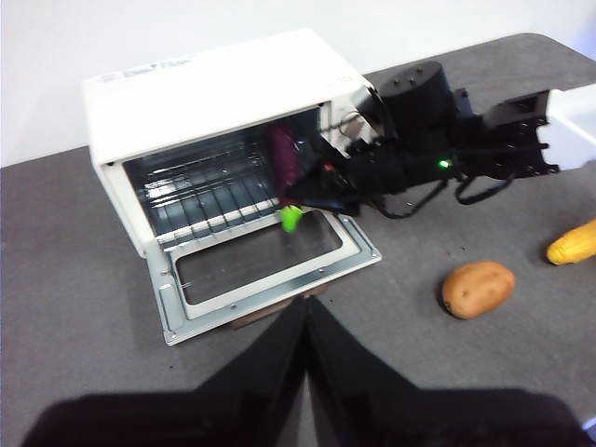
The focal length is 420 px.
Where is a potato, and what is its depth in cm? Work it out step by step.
Location: (477, 288)
Edges: (443, 301), (512, 273)
Span in the image = √((512 - 443)² + (301 - 273)²) = 74 px
Real span ≈ 9.2 cm
Depth = focal length × real span / span in the image = 420 × 9.2 / 74 = 52.2 cm
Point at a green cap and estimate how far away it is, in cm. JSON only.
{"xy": [291, 213], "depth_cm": 56.0}
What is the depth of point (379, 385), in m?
0.079
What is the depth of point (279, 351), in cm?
9.3
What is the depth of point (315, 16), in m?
0.846
